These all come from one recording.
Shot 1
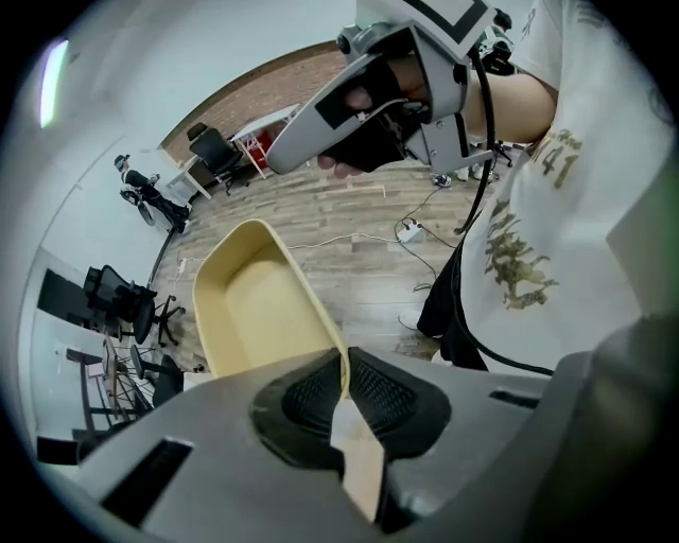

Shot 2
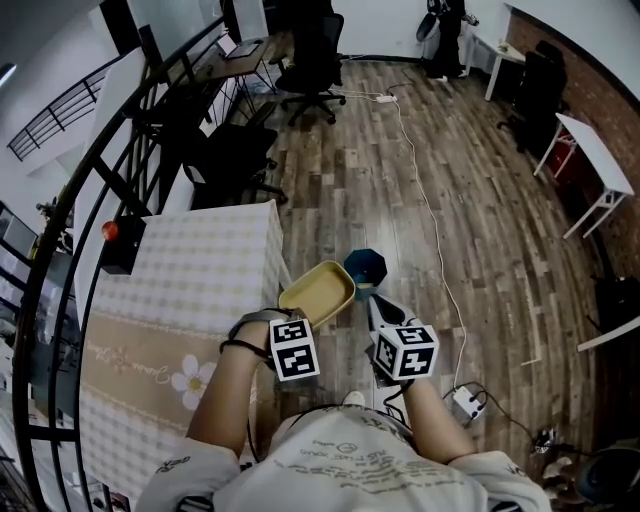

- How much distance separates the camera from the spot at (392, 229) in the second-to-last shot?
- 1.23 meters
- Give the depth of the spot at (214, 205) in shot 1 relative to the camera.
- 2.12 meters
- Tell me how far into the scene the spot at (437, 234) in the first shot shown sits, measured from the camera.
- 1.13 meters
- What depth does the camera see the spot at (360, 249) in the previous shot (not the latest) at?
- 1.21 meters
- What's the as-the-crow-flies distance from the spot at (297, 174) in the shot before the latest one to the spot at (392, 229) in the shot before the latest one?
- 1.47 meters
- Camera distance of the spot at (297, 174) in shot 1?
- 1.85 meters
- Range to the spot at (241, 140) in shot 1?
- 1.59 meters
